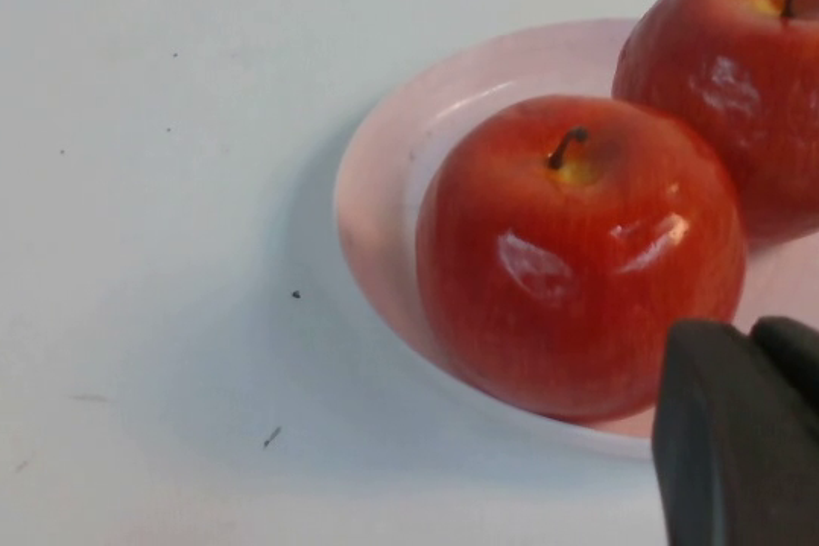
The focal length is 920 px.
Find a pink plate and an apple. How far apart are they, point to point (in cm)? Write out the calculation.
Pink plate: at (815, 279), depth ~ 27.5 cm
Apple: at (581, 225), depth ~ 20.0 cm
Difference across the image ~ 8.6 cm
Depth difference = 27.5 - 20.0 = 7.5 cm
Straight-line distance = sqrt(difference across the image**2 + depth difference**2) = sqrt(8.6**2 + 7.5**2) = 11.4 cm
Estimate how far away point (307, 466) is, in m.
0.24
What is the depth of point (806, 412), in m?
0.09
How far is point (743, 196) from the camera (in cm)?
24.6
